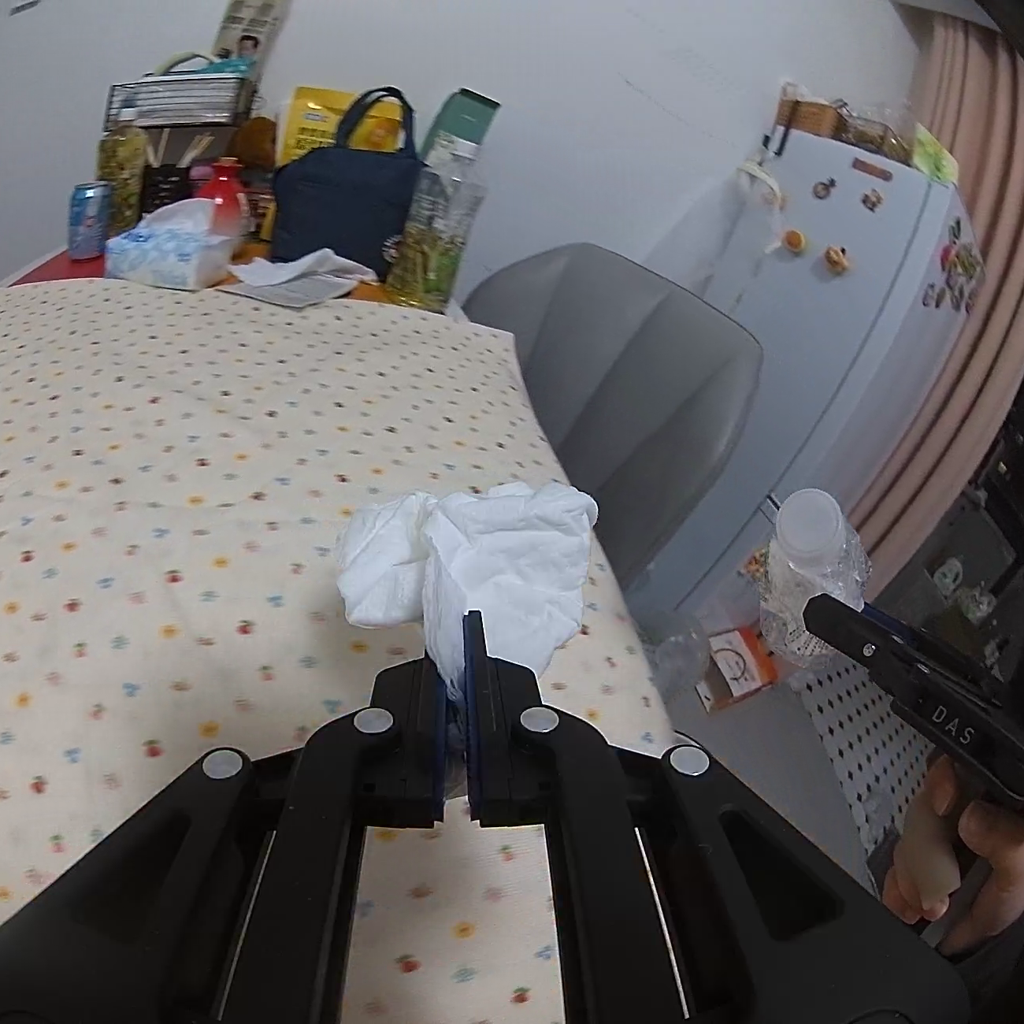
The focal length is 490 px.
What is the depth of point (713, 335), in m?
0.564
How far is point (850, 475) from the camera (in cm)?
87.5
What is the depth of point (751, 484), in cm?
95.6
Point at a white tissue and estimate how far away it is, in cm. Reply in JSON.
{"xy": [509, 552], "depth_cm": 13.7}
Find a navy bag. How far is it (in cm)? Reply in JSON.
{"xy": [338, 197], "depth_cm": 53.4}
